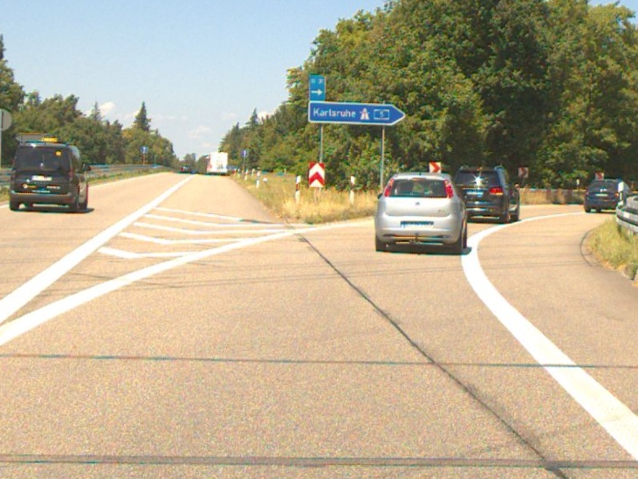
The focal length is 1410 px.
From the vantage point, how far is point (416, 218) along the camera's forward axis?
25.5 m

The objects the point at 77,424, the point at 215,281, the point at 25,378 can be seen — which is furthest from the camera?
the point at 215,281

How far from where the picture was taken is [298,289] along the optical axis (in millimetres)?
17569

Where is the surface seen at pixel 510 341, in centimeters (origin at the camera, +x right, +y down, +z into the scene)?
(175, 88, 1287)

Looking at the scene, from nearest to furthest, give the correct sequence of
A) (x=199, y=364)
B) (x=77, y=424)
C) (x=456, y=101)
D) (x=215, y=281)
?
(x=77, y=424), (x=199, y=364), (x=215, y=281), (x=456, y=101)

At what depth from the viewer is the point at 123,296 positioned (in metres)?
16.0

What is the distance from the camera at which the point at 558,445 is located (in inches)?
317

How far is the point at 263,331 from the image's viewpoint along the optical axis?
1315 cm

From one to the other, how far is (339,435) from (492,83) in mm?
64854

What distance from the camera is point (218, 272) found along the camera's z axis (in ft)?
65.6

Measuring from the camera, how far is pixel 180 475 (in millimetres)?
7073

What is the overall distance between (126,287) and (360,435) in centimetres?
958

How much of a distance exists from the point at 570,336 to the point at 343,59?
64.4 meters

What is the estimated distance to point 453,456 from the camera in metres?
7.67

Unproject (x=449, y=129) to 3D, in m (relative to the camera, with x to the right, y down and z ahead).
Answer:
(6.20, -4.99, 66.99)

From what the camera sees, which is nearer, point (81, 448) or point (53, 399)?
point (81, 448)

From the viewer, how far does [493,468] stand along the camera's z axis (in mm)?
7330

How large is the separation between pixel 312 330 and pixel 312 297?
10.5 ft

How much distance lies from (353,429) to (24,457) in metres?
2.02

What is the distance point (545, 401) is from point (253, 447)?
2594 mm

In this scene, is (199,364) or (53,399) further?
(199,364)

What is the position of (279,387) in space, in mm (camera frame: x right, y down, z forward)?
(-276, 995, 10063)

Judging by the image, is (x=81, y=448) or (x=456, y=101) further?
(x=456, y=101)
